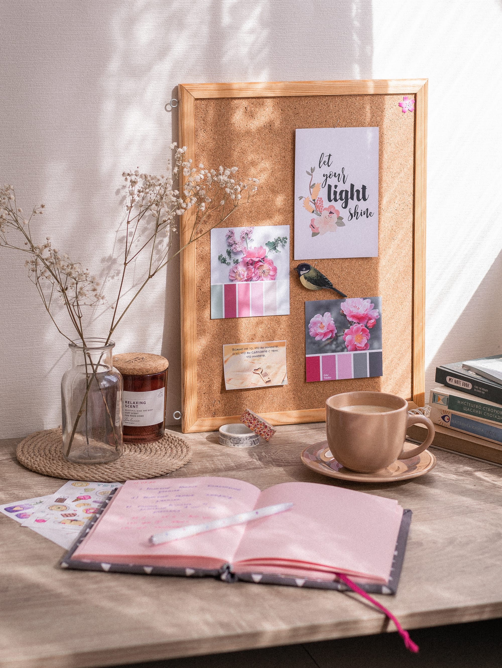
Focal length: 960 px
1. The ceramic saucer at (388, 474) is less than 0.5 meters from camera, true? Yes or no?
No
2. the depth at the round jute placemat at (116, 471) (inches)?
40.4 inches
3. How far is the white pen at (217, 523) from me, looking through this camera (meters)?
0.870 meters
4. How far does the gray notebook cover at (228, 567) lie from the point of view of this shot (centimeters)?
82.2 centimeters
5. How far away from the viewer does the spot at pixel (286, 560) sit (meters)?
0.826 meters
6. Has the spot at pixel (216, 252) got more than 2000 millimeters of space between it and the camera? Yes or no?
No
